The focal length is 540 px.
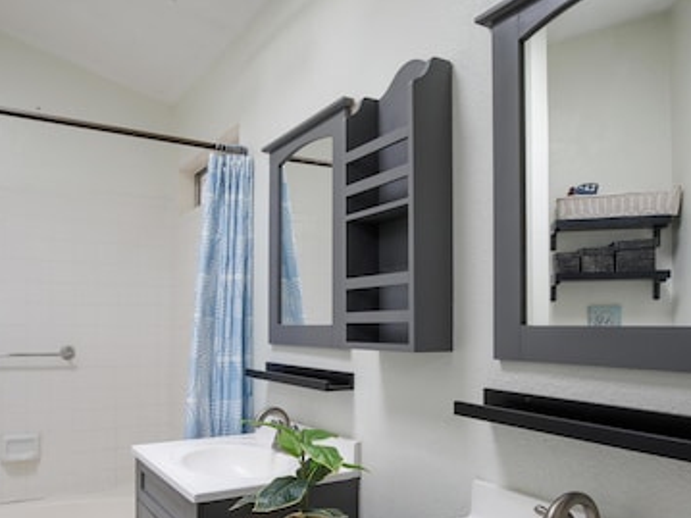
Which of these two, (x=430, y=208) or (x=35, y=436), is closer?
(x=430, y=208)

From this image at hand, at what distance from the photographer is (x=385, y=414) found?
4.94 ft

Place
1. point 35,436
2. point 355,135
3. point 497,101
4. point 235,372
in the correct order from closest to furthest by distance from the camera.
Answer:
point 497,101, point 355,135, point 235,372, point 35,436

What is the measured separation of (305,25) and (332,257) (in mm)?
906

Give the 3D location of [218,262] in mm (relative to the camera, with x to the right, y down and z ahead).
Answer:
(-531, 23, 2207)

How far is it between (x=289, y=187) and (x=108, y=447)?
1905mm

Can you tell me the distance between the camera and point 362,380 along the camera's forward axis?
161 cm

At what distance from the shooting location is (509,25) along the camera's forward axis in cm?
124

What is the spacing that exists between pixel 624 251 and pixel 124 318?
2.67m

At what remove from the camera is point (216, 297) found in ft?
7.15

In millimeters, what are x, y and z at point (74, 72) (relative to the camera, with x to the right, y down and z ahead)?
(-1525, -1028, 3033)

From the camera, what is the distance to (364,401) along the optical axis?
159 centimetres

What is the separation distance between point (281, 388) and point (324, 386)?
46cm

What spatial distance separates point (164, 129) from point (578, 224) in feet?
9.15

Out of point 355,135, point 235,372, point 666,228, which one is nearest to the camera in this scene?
point 666,228

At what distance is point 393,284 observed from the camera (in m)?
1.40

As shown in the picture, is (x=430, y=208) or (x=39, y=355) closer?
(x=430, y=208)

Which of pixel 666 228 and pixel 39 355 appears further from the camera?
pixel 39 355

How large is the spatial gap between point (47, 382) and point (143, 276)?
779 millimetres

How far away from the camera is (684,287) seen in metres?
0.91

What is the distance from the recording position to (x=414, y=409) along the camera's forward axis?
55.5 inches

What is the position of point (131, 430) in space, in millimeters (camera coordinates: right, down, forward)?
(-1228, 984, 2919)

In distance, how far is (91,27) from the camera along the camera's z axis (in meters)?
2.68
